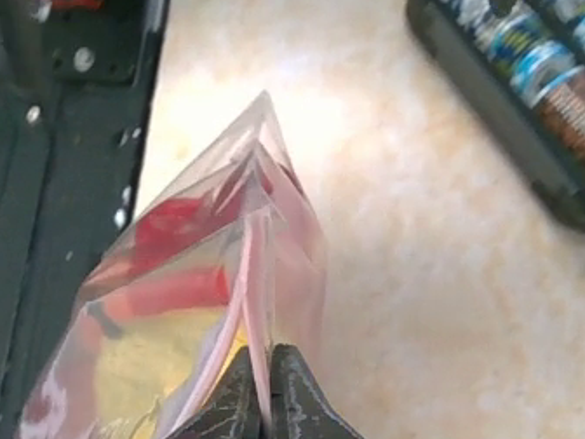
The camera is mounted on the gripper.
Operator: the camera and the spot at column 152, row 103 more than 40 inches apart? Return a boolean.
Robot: false
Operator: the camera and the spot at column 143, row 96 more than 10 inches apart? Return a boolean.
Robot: true
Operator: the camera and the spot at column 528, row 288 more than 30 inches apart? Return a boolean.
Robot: false
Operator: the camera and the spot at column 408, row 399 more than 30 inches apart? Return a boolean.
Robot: false
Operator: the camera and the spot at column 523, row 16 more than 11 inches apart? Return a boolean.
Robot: true
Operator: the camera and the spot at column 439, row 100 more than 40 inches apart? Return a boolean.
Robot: false
